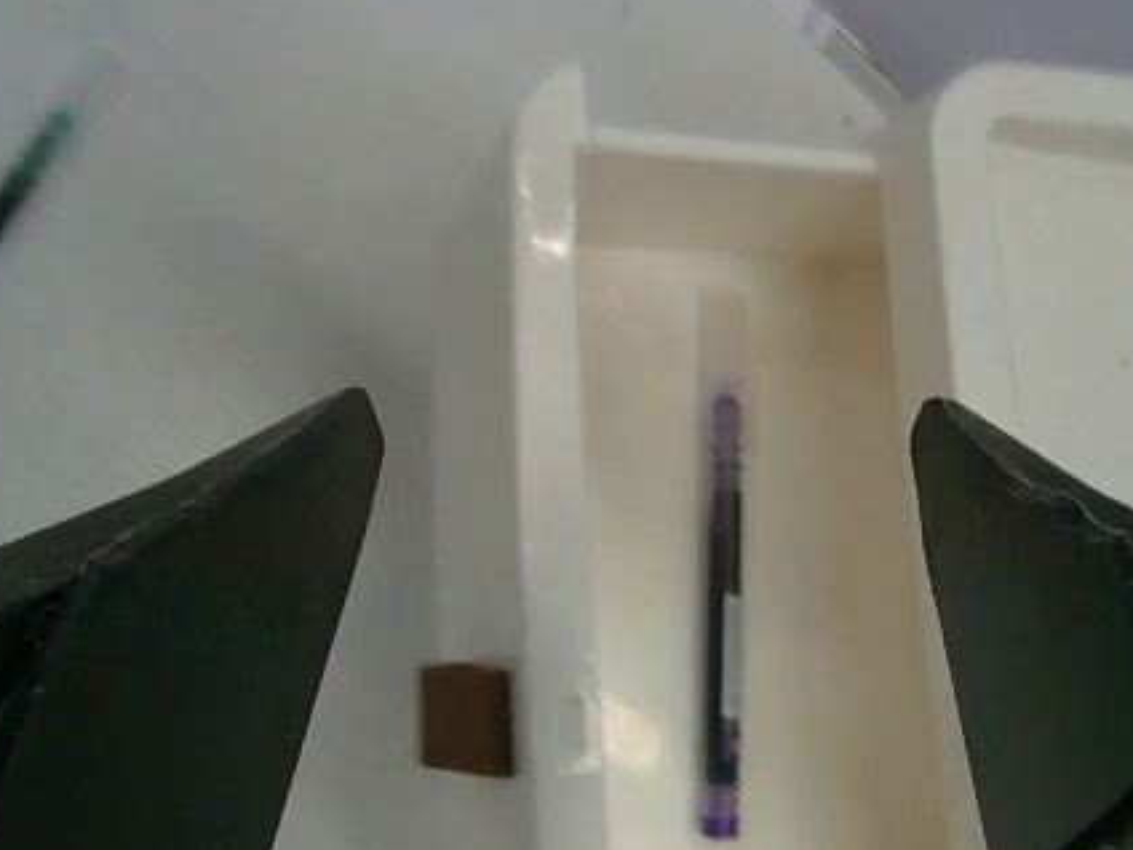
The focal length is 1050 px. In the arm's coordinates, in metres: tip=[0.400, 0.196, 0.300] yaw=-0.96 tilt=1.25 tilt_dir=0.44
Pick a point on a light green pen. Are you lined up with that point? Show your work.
Light green pen: pixel (94, 78)
Going straight down, the gripper lands at: (514, 475)
Offset right in the image ≈ -0.106 m
Offset up in the image ≈ 0.172 m
Image right, in the arm's axes = (cos(yaw), sin(yaw)) = (cos(-0.96), sin(-0.96)) = (0.574, -0.819)
Image up, in the arm's axes = (-sin(yaw), cos(yaw)) = (0.819, 0.574)
Move = offset right × image right + offset up × image up = -0.106 × (0.574, -0.819) + 0.172 × (0.819, 0.574) = (0.080, 0.186) m
Target = tip + move = (0.400, 0.196) + (0.080, 0.186) = (0.480, 0.382) m
Distance to move = √(0.080² + 0.186²) = 0.202 m
Lined up (within 0.02 m)? 0.202 ≥ 0.02, so no
